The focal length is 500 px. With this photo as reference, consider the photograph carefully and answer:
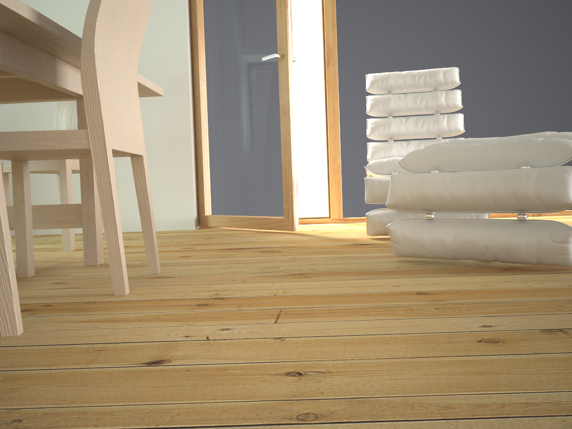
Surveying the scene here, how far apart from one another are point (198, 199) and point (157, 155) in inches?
16.1

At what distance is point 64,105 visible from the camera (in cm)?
281

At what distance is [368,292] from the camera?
1.23 m

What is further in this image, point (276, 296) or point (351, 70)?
point (351, 70)

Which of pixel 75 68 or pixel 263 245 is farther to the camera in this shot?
pixel 263 245

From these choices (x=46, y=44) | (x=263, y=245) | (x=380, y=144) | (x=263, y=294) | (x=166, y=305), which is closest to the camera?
(x=166, y=305)

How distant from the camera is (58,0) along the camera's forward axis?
3327 mm

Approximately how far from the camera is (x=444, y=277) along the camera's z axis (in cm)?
138

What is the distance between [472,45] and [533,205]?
2.36 meters

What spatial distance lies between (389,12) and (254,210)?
1.69 m

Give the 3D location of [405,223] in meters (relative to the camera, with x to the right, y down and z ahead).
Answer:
(0.40, 0.08, 1.67)

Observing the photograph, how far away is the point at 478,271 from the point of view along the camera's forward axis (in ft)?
4.78

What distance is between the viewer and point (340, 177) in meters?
3.46

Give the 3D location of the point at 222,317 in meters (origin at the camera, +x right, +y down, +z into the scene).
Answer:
(-0.13, 0.25, 1.04)

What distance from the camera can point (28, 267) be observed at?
164 cm

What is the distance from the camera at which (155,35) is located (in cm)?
332

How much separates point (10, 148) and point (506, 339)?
1226 millimetres

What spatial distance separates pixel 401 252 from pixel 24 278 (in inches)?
49.3

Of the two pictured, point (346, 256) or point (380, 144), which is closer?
point (346, 256)

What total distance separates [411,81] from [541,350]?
2.50 meters

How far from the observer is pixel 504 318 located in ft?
3.15

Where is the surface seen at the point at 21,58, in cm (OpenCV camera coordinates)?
(-76, -41, 143)

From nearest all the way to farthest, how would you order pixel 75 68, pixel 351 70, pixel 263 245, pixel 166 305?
pixel 166 305 < pixel 75 68 < pixel 263 245 < pixel 351 70
